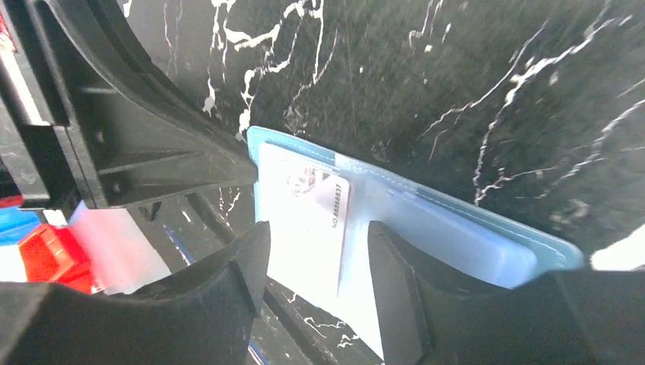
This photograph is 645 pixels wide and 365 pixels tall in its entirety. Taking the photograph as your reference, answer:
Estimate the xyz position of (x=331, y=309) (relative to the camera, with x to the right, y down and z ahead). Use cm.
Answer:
(0.5, 7.2, 19.2)

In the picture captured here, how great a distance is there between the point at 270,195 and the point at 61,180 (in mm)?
100

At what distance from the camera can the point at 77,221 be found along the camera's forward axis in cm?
58.2

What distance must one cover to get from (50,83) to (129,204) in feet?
0.225

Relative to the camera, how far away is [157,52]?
0.233m

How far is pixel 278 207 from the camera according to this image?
18.8 cm

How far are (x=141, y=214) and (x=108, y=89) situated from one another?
10.13 inches

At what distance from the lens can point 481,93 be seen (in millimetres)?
113

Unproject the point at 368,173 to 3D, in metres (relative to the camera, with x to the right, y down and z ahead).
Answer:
(0.020, -0.005, 0.149)

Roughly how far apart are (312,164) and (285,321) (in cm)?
15.0

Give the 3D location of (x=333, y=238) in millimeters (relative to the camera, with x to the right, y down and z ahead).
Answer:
(5, 26, 165)

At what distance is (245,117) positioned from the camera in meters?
0.196

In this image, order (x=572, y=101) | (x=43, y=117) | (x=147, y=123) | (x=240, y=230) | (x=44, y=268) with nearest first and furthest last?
(x=572, y=101) → (x=43, y=117) → (x=147, y=123) → (x=240, y=230) → (x=44, y=268)

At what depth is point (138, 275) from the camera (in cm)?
45.4

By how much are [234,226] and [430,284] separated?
0.198 meters

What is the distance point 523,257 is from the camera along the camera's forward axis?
0.367 ft

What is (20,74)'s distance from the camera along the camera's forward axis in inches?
4.76

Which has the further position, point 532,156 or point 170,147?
point 170,147

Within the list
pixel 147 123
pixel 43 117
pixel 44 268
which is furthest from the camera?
pixel 44 268

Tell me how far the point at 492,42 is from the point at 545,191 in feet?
0.173

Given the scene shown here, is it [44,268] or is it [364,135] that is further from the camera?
[44,268]

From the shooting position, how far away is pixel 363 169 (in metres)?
0.149

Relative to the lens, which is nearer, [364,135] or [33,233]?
[364,135]
